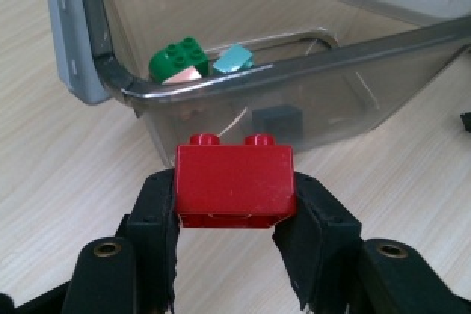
| depth of the small red two-stud plastic brick (cm) | 9 |
| the small red two-stud plastic brick span across (cm) | 3 |
